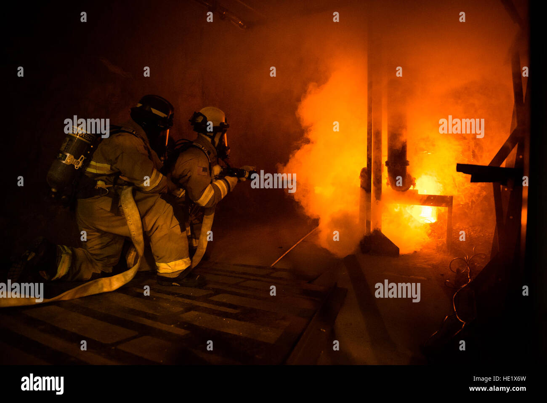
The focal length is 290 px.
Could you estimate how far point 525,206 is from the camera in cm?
173

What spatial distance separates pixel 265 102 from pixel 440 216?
5.86 metres

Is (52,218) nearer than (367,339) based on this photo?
No

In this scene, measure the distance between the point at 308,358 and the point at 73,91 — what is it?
559 cm

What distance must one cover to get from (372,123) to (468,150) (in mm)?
2818

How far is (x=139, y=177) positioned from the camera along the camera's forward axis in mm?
2775

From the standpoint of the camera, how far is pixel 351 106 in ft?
20.8

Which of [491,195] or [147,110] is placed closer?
[147,110]

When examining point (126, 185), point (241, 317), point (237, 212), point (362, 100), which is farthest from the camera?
point (237, 212)

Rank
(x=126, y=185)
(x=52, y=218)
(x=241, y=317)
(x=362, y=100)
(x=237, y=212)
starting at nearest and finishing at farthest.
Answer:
(x=241, y=317) < (x=126, y=185) < (x=52, y=218) < (x=362, y=100) < (x=237, y=212)

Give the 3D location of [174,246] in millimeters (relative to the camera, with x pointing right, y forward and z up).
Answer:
(-1067, 3127, -489)

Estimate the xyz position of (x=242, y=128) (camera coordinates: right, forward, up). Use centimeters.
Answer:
(-97, 907, 229)

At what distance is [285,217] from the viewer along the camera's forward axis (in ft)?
33.8

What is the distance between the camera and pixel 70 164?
8.57ft

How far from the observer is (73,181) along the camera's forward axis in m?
2.71

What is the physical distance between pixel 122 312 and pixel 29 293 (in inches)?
32.7

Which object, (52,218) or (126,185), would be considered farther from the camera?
(52,218)

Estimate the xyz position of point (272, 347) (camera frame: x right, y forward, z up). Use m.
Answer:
(0.00, 1.98, -1.00)

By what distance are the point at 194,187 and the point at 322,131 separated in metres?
4.31

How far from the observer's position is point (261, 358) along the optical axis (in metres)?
1.86

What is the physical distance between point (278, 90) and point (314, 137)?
2.53 m

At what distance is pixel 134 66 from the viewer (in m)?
6.00

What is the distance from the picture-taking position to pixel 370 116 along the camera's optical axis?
523 centimetres
